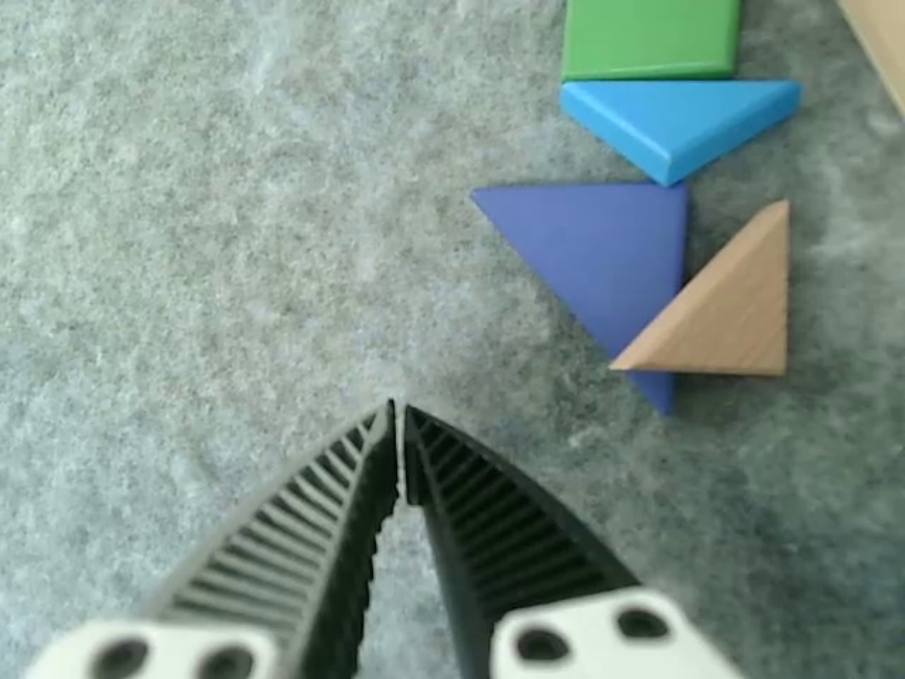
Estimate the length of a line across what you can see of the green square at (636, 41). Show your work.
True size: about 3.2 cm
Edges: (563, 41), (738, 41)
Size in pixels = 738 - 563 = 175 px
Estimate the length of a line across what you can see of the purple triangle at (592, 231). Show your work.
True size: about 2.7 cm
Edges: (541, 277), (647, 183)
Size in pixels = sqrt((647 - 541)^2 + (277 - 183)^2) = 142 px
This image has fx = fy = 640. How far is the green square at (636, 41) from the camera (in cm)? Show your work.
Distance = focal length * true size / size in pixels = 640 * 3.2 / 175 = 11.7 cm
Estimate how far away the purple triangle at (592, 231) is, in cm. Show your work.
Distance = focal length * true size / size in pixels = 640 * 2.7 / 142 = 12.2 cm
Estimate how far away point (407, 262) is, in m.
0.14
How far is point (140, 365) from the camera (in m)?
0.16
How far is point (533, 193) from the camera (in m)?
0.13
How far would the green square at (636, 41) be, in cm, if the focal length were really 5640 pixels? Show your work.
Distance = focal length * true size / size in pixels = 5640 * 3.2 / 175 = 103.1 cm
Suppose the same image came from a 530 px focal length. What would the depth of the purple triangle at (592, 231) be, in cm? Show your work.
Distance = focal length * true size / size in pixels = 530 * 2.7 / 142 = 10.1 cm
